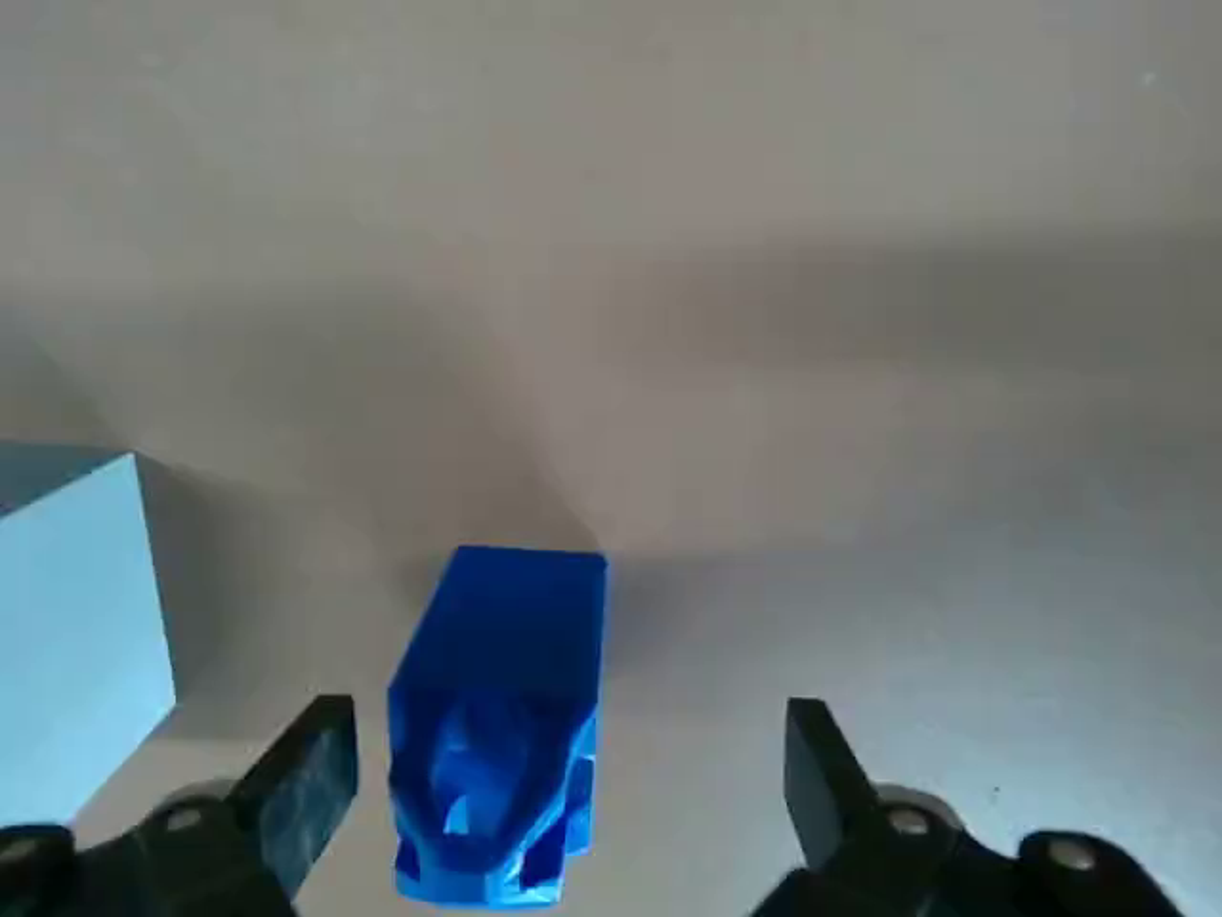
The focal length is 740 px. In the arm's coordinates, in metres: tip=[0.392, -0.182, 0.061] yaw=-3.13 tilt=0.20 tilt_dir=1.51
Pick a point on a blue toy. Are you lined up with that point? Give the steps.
Blue toy: at (497, 725)
Spot straight below the gripper: (575, 709)
Error right in the image: about -0.016 m
Error up in the image: about -0.001 m
Image right, in the arm's axes = (cos(yaw), sin(yaw)) = (cos(-3.13), sin(-3.13)) = (-1.000, -0.012)
Image up, in the arm's axes = (-sin(yaw), cos(yaw)) = (0.012, -1.000)
Move = error right * image right + error up * image up = -0.016 * (-1.000, -0.012) + (-0.001) * (0.012, -1.000) = (0.016, 0.001) m
Target = tip + move = (0.392, -0.182) + (0.016, 0.001) = (0.408, -0.181) m
Length of the move = sqrt(0.016^2 + 0.001^2) = 0.016 m
Lined up (within 0.02 m)? 0.016 < 0.02, so yes
